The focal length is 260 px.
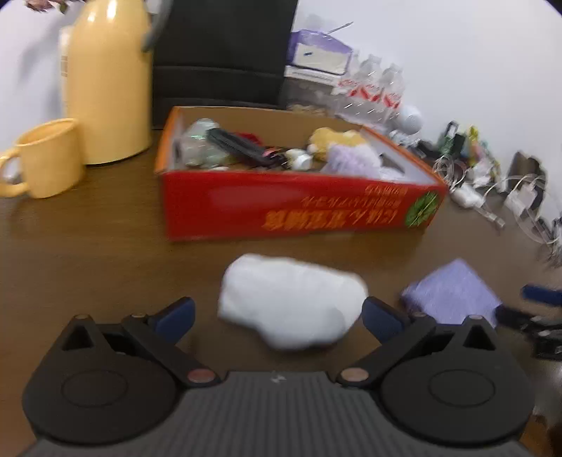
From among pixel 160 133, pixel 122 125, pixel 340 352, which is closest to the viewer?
pixel 340 352

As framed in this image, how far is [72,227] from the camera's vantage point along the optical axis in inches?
8.11

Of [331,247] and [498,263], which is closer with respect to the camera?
[331,247]

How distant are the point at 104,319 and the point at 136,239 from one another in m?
0.087

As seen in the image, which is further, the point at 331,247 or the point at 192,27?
the point at 192,27

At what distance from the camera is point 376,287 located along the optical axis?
0.223m

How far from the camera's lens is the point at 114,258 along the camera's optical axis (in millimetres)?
193

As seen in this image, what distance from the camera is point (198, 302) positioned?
18.0 cm

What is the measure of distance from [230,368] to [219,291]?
0.205 feet

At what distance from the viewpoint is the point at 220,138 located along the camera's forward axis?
0.287m

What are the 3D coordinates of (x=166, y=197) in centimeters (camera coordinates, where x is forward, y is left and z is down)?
(18.5, 8.5, -2.8)

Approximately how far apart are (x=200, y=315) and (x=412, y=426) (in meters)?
0.158

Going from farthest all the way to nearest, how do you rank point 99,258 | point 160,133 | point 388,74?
1. point 388,74
2. point 160,133
3. point 99,258

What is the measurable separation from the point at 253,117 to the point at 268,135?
0.042 m

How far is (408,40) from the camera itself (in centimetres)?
46.8

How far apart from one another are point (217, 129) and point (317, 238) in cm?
17.6

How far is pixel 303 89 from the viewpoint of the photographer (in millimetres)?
439

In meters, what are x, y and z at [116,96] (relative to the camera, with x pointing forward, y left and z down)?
(0.261, 0.213, -0.181)

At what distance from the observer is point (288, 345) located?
158 mm

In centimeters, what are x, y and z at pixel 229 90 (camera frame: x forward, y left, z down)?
(42.8, 9.0, -26.6)

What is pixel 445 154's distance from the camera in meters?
0.656

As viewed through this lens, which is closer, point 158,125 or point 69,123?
point 69,123

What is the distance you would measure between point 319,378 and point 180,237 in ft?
0.608
